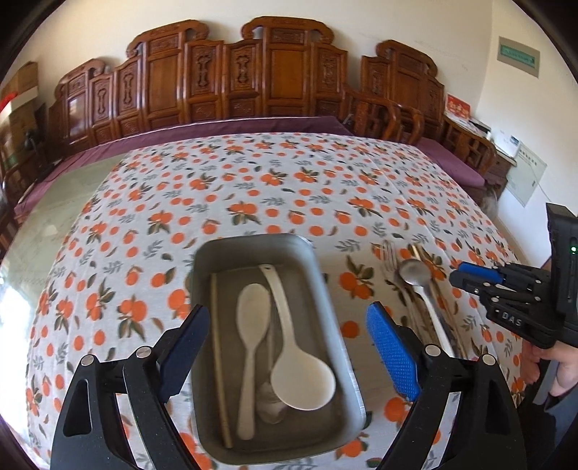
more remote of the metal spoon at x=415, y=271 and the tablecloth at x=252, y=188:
the tablecloth
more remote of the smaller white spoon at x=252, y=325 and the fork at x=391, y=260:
the fork
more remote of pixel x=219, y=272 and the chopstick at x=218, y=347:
pixel x=219, y=272
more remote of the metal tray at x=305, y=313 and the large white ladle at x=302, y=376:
the metal tray
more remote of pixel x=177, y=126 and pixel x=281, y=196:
pixel x=177, y=126
